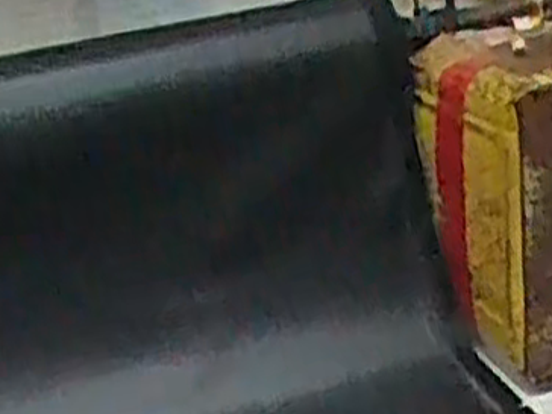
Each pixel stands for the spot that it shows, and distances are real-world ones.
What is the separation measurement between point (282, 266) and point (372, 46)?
8.17 inches

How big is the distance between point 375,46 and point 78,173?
27.5cm

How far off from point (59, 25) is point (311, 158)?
1.416m

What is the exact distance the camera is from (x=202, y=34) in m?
0.790

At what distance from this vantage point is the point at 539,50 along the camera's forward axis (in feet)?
2.564

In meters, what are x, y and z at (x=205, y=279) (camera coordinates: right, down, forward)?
(-0.060, 0.062, 0.912)

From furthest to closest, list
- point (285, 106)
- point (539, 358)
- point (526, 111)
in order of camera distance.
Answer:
point (285, 106) > point (539, 358) > point (526, 111)

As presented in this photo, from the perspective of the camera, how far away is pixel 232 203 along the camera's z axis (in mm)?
870

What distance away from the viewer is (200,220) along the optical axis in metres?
0.867

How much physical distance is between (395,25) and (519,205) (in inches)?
9.35

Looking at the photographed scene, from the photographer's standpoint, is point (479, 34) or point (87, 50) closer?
point (87, 50)

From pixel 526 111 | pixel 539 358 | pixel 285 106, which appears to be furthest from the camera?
pixel 285 106

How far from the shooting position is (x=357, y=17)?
2.817 feet

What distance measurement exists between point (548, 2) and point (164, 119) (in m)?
0.329

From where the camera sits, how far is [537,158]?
0.710 metres

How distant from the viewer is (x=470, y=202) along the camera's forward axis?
0.761 metres

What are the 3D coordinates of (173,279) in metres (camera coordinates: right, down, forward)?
(-0.086, 0.061, 0.902)

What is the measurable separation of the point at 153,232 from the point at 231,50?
0.552ft

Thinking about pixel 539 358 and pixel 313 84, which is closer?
pixel 539 358

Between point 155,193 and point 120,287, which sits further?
point 120,287

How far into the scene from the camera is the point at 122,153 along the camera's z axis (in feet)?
2.573

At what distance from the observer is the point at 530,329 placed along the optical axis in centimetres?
75.1

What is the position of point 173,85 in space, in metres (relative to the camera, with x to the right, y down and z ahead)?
(-0.077, -0.091, 0.797)
